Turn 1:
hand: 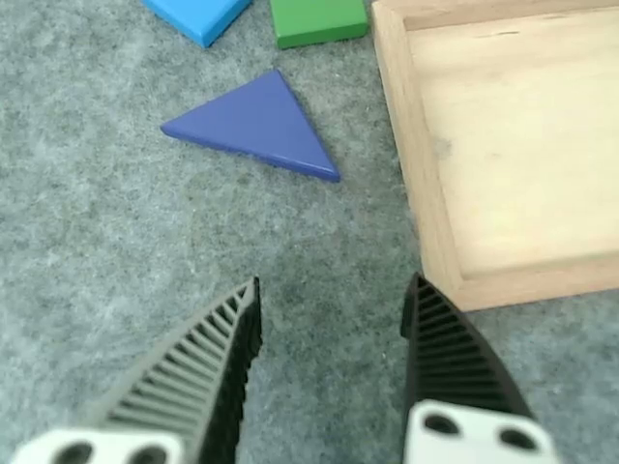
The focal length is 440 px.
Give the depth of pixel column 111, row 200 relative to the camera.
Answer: 12.7cm
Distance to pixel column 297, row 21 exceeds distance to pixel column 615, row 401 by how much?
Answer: 2.4cm
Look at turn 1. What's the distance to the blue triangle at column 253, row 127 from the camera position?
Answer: 12.7cm
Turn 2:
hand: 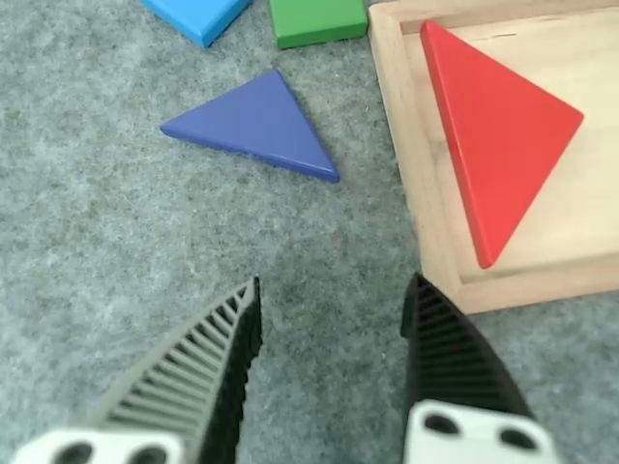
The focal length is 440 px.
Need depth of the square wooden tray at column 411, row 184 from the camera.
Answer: 12.3cm
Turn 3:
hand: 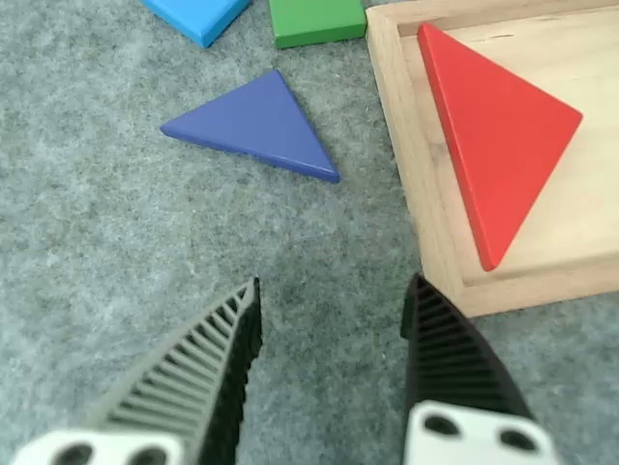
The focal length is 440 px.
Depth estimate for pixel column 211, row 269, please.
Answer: 12.2cm
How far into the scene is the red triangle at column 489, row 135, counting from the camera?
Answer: 12.9cm
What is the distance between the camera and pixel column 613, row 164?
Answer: 13.1cm
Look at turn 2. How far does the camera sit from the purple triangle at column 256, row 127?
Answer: 12.8cm
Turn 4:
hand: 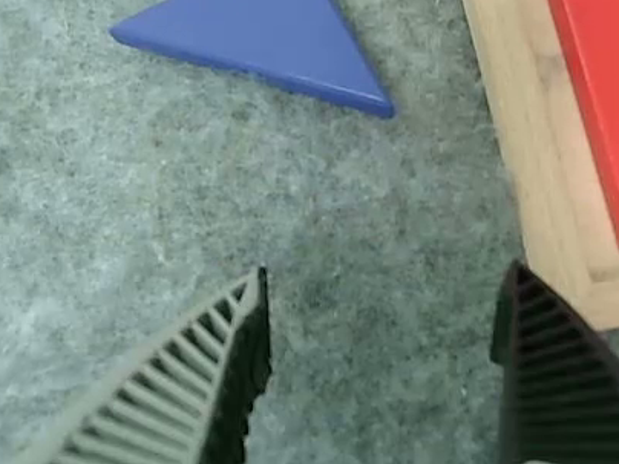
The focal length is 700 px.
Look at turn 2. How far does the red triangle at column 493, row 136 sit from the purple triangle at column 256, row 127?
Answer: 6.9cm
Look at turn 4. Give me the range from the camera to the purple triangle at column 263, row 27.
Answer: 12.6cm
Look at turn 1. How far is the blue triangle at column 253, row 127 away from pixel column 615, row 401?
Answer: 12.1cm
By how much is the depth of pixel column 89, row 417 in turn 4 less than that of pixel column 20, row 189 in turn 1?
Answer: 4.4cm
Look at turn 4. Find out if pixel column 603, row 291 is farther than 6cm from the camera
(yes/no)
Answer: yes
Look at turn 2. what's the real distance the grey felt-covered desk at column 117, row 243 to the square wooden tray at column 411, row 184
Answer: 8.4cm
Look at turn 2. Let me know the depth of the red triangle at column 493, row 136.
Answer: 12.8cm
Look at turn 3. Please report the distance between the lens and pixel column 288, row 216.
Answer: 12.5cm
